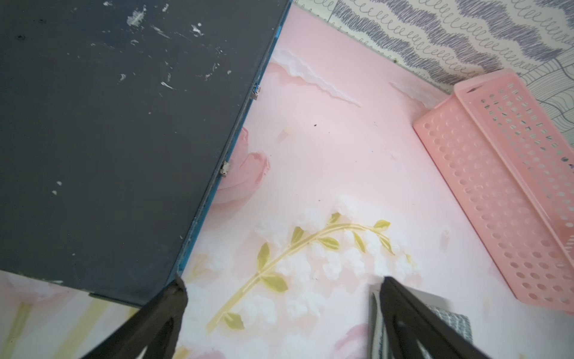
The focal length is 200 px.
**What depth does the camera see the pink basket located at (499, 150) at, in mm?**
276mm

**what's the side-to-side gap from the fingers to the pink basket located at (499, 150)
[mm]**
right 296mm

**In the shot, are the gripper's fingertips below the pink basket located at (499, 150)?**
yes

